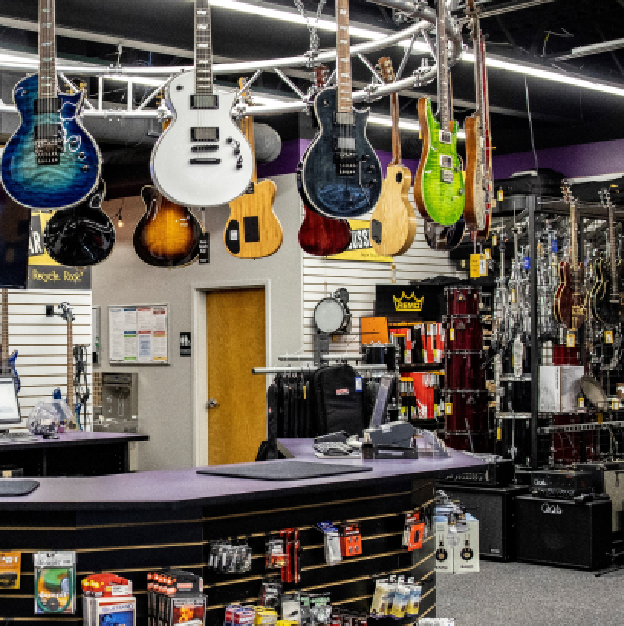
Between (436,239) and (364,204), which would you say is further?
(436,239)

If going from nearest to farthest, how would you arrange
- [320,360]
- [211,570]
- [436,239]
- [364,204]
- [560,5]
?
[211,570] → [364,204] → [436,239] → [320,360] → [560,5]

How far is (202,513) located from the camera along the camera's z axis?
3.67 metres

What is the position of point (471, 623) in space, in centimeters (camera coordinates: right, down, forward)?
(90, 175, 610)

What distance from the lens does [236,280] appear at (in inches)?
421

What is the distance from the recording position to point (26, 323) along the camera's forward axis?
28.5 feet

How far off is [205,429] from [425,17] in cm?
692

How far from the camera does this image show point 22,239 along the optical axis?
5987 mm

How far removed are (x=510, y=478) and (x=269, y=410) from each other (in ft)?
7.16

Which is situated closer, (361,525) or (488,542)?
(361,525)

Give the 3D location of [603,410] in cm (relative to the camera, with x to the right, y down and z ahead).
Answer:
(231, 78, 871)

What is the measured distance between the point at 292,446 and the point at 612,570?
3360 millimetres

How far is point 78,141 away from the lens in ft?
14.5

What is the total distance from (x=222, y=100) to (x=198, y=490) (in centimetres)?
164

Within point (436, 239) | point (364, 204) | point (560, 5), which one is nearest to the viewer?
point (364, 204)

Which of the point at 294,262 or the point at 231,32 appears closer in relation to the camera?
the point at 231,32

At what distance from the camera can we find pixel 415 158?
38.1ft

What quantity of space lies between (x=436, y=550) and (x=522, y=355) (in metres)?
3.85

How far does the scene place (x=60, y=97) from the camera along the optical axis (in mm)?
4758

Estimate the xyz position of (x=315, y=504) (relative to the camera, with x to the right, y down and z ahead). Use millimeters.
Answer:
(14, 723, 4067)

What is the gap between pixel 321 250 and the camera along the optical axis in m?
5.83

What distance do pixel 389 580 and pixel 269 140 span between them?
588 cm

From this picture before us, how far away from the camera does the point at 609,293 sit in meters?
9.13
